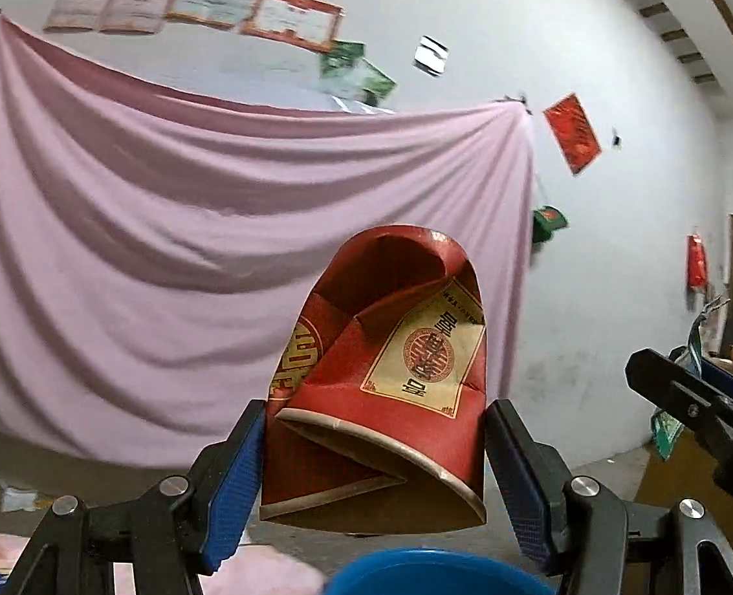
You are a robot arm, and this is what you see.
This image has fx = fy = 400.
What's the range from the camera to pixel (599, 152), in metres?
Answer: 1.611
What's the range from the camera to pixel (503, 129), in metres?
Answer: 1.297
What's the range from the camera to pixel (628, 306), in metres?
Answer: 1.783
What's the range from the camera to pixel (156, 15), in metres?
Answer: 0.827
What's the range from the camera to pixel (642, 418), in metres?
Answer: 1.995
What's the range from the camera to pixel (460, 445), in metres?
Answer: 0.098
